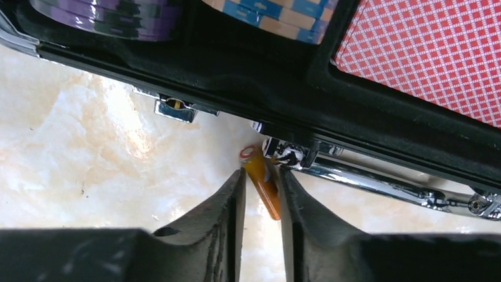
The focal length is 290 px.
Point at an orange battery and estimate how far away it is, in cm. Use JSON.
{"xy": [252, 160], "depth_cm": 14.4}
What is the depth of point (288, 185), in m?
0.116
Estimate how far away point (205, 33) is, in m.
0.091
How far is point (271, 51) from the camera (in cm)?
9.7
